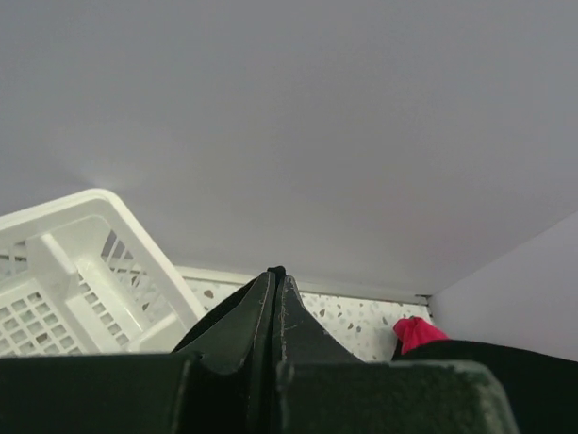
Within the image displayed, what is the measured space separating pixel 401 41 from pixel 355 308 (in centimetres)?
58.8

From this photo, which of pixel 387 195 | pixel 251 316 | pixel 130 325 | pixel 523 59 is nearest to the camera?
pixel 251 316

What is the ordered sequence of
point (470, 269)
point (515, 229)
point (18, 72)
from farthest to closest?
point (470, 269) > point (515, 229) > point (18, 72)

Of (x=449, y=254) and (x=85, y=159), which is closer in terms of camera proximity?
(x=85, y=159)

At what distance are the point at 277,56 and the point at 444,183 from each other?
0.371 meters

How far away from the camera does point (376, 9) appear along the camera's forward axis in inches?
14.51

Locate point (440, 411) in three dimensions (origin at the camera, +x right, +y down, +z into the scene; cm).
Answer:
(1.3, 1.6, 3.0)

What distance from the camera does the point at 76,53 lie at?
36.4 centimetres

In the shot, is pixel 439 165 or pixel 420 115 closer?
pixel 420 115

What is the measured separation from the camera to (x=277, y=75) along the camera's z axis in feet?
1.361

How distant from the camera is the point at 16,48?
1.160 ft

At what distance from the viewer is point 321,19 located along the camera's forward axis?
36.9 centimetres

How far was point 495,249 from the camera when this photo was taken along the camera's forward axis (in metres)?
0.838

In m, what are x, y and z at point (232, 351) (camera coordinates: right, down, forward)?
(-0.011, 0.027, 0.074)

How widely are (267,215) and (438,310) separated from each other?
0.635 metres

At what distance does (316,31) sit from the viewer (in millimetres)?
379

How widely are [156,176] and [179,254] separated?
0.204 metres

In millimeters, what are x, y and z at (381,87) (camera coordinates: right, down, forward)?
(113, -158, 445)

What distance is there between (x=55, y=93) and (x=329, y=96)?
0.996 feet

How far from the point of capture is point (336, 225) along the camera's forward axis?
66.8cm

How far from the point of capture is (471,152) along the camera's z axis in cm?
56.0

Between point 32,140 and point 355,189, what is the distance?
17.38 inches

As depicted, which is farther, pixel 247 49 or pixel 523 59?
pixel 523 59
